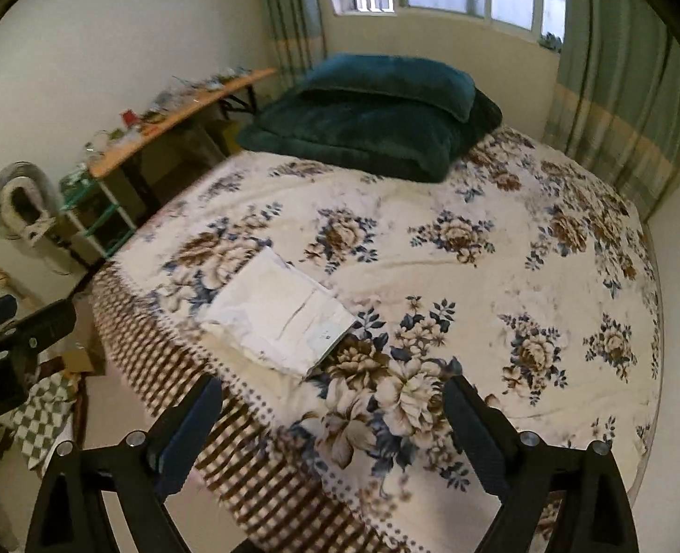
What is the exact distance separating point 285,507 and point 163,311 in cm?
48.3

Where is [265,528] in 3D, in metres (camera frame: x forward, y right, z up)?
(0.300, -0.109, -0.377)

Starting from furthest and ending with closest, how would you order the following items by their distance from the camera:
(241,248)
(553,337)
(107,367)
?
(107,367) → (241,248) → (553,337)

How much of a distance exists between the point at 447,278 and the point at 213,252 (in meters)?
0.54

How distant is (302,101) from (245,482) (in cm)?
110.3

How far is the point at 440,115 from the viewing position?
0.74 metres

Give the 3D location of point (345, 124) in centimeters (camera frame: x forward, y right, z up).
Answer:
(79.9, 2.1, 46.7)

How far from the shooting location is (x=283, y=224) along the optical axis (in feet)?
2.30

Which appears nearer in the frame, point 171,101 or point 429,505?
point 429,505

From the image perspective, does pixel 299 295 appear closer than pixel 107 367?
Yes

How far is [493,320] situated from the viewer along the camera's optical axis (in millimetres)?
502

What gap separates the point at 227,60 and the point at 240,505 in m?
2.09

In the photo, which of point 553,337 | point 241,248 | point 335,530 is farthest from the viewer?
point 241,248

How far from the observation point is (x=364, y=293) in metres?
0.56

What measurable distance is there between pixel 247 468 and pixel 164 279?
49.0 cm

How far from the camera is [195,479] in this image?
345 millimetres

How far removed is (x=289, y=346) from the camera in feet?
1.51

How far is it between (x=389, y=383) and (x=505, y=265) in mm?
380

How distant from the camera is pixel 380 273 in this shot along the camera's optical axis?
1.930ft

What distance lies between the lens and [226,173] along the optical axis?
0.90m

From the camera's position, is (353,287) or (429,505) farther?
(353,287)

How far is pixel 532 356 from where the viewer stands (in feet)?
1.47

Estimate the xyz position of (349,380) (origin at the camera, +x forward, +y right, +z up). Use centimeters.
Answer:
(45.7, 1.7, -17.1)
